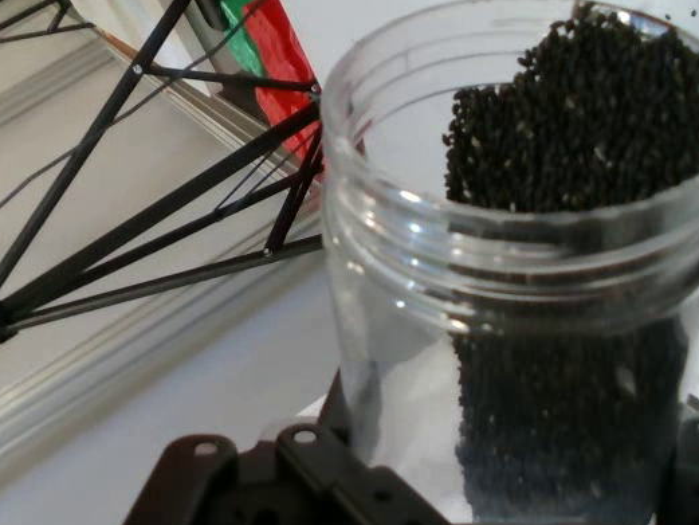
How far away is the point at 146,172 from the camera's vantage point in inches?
68.34

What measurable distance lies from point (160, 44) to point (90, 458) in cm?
51.8

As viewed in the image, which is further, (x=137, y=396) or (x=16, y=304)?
(x=137, y=396)

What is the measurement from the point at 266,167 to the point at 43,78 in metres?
1.486

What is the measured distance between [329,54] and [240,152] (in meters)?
0.243

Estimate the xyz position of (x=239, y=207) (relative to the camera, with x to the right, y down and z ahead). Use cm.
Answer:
(-14.3, -7.2, 105.2)

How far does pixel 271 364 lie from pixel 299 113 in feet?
1.035

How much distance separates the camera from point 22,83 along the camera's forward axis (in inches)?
97.38

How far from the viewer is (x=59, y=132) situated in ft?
7.125

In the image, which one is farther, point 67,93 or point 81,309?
point 67,93

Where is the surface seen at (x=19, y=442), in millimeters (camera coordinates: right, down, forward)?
(-437, 238, 1072)

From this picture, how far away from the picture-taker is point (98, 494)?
0.953 m

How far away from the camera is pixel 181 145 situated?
5.804ft

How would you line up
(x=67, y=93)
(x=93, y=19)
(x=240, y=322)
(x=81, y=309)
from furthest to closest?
(x=67, y=93)
(x=93, y=19)
(x=240, y=322)
(x=81, y=309)

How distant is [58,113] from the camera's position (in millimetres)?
2297

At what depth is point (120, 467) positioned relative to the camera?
0.975 m

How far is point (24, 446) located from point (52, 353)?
0.145m

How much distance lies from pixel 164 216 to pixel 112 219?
31.53 inches

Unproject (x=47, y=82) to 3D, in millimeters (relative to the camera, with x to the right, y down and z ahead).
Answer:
(-931, -556, 2486)

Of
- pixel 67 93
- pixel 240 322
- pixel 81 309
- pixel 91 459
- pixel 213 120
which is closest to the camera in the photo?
pixel 81 309

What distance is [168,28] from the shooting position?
834mm

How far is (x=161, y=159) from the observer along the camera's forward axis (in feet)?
5.773
